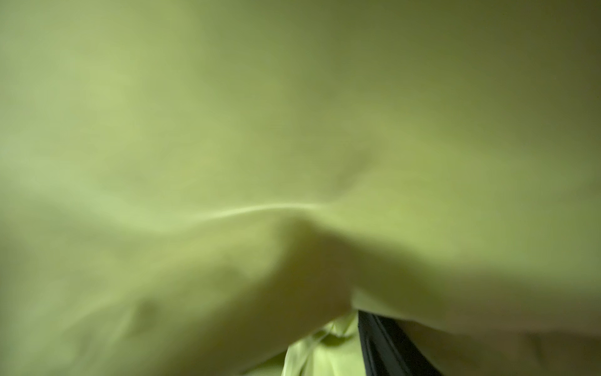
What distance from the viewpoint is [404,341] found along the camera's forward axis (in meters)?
0.07

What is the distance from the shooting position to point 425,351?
8.5 cm

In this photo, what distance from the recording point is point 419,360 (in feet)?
0.19

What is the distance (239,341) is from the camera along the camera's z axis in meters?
0.09

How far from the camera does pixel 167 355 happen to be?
0.348 feet

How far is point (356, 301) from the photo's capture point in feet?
0.31

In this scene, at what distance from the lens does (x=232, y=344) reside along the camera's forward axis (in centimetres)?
8.5

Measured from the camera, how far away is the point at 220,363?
78mm

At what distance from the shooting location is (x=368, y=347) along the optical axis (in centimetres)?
8.2
